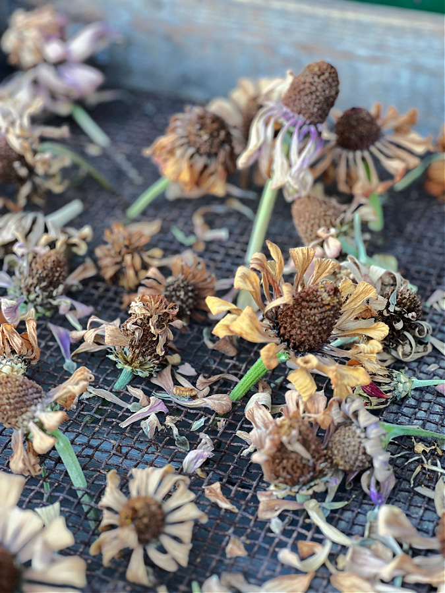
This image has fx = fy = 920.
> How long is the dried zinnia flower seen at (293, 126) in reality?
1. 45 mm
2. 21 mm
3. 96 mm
1
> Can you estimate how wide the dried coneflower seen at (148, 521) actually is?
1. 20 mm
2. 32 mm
2
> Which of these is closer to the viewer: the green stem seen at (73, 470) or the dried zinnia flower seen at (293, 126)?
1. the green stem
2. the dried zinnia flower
1
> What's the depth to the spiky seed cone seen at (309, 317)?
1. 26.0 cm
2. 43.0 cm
1
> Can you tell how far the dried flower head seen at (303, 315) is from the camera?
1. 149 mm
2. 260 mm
2
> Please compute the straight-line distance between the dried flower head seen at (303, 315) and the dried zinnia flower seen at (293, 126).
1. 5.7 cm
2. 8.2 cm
2
